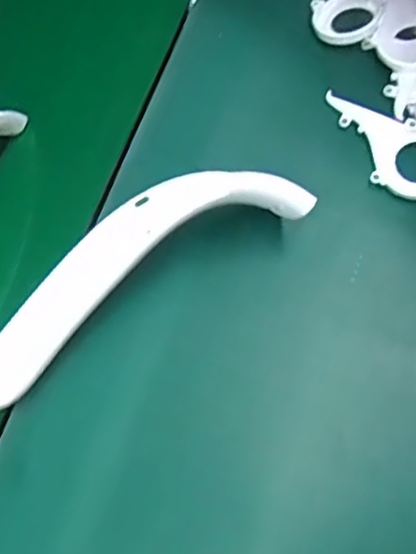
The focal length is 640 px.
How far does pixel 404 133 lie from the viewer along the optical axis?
0.392 m

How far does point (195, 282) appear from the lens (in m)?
0.369

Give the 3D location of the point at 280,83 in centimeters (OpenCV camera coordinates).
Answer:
(5.0, -12.7, 43.3)

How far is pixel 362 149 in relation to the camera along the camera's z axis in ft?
1.306

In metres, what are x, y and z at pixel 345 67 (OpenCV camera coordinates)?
(0.091, -0.135, 0.422)

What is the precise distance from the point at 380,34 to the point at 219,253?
7.40 inches

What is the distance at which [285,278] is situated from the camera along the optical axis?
0.372m

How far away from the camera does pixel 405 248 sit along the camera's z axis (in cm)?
37.0

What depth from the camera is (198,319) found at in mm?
379

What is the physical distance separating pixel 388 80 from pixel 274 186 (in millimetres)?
132

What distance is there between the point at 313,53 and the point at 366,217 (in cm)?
12.9

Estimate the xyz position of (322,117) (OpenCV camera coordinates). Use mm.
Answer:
(75, -101, 415)

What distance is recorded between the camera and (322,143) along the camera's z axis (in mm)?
410

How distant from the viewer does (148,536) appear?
416mm

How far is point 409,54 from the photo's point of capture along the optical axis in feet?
1.370
